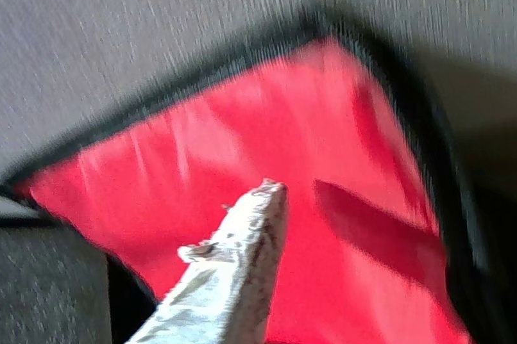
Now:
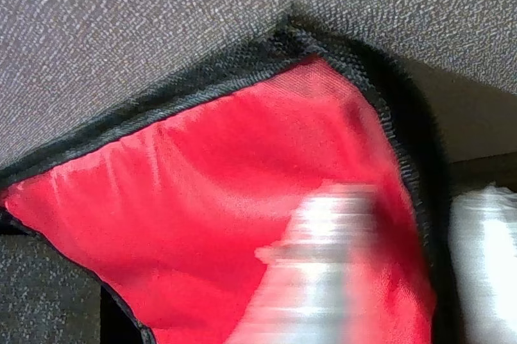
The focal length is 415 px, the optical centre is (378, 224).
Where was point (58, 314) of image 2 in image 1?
[69, 302]
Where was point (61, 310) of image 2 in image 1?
[71, 298]
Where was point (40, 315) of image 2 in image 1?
[52, 304]
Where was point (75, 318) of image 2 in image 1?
[85, 305]
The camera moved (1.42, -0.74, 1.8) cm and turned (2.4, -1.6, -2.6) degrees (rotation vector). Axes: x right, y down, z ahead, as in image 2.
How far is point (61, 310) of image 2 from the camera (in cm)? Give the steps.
Match in image 1: (71, 298)
Lens distortion: small
Corrected for the turn = (71, 298) rotated by (-2.4, 1.6, 2.6) degrees = (83, 301)
Disparity in x = 83 - 61 = 22 px
Pixels from centre = 83 - 378 = -295 px
Depth = (focal length · move right - pixels from centre · move ahead) / disparity = (415 · 1.42 - (-295) · 1.8) / 22 = (589.3 - (-531)) / 22 = 1120.3 / 22 = 50.9 cm
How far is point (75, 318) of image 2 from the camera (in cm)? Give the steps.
Match in image 1: (85, 305)
Lens distortion: small
Corrected for the turn = (85, 305) rotated by (-2.4, 1.6, 2.6) degrees = (96, 308)
Disparity in x = 96 - 75 = 21 px
Pixels from centre = 96 - 378 = -282 px
Depth = (focal length · move right - pixels from centre · move ahead) / disparity = (415 · 1.42 - (-282) · 1.8) / 21 = (589.3 - (-507.6)) / 21 = 1096.9 / 21 = 52.2 cm
